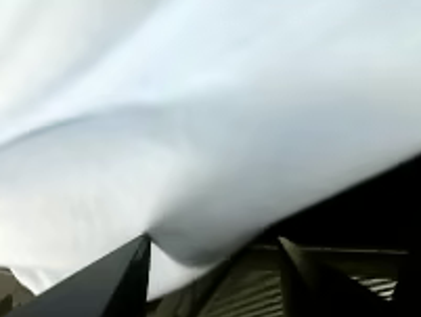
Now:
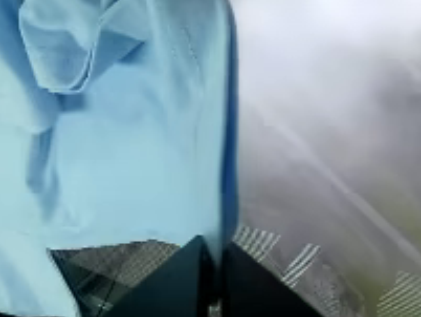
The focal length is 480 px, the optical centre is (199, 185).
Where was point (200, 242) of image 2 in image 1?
on the gripper
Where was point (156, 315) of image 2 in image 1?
on the gripper
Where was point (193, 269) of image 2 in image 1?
on the gripper
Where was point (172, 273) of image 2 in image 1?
on the gripper
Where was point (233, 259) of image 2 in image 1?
on the gripper
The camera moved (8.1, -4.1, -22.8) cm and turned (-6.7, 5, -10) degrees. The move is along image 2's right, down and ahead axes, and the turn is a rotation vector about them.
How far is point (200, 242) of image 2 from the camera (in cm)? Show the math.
Same point in image 1: it moves with the camera, so can't triangulate
Estimated depth ≈ 15.6 cm
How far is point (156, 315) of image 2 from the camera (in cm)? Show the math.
Same point in image 1: it moves with the camera, so can't triangulate
Estimated depth ≈ 10.5 cm
